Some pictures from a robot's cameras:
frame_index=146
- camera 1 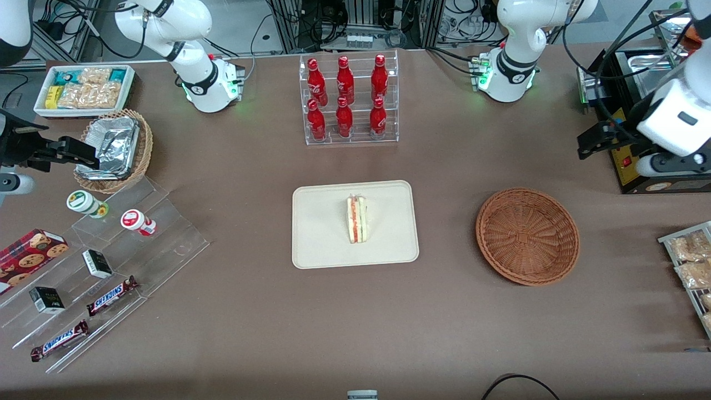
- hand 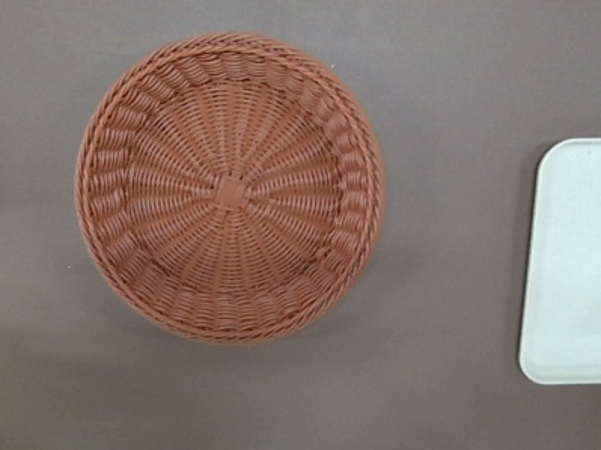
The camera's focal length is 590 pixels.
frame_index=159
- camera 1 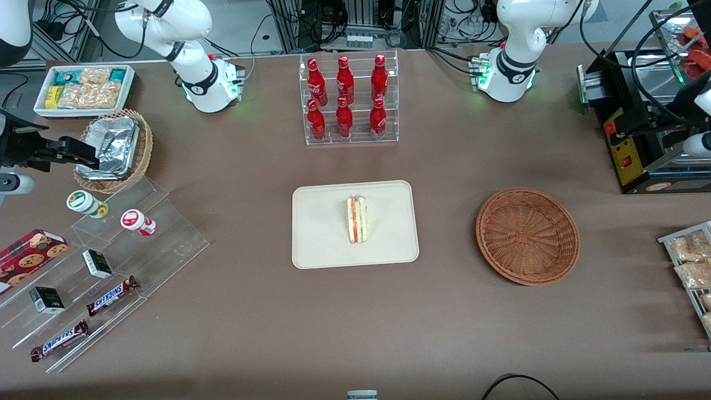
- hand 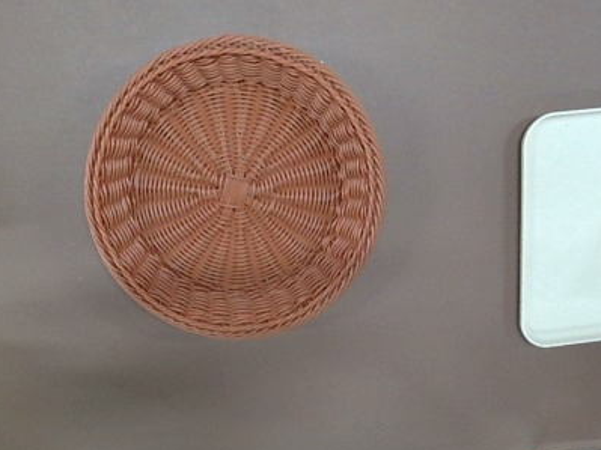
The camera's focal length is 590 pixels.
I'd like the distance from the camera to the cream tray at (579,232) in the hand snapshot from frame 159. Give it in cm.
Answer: Looks like 68.3 centimetres.
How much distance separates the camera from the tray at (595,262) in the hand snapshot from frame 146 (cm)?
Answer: Estimated at 64.1 centimetres.
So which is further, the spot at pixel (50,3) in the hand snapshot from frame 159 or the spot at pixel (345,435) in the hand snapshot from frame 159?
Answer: The spot at pixel (345,435) in the hand snapshot from frame 159 is further away.
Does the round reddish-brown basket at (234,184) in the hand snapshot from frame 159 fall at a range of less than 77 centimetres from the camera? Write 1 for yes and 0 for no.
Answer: 1
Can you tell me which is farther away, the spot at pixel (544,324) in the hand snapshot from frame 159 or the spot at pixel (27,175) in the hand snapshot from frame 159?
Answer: The spot at pixel (544,324) in the hand snapshot from frame 159 lies farther out.
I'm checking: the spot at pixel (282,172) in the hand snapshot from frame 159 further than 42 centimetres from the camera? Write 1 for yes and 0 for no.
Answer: 1
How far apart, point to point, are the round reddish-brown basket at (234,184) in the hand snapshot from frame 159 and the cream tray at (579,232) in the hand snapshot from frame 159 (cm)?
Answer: Estimated: 39.3 centimetres.
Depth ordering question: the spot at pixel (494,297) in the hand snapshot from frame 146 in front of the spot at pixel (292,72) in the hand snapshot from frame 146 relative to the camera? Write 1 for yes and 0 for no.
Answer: 0
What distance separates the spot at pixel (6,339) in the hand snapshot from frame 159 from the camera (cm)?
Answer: Maybe 62.0 centimetres.
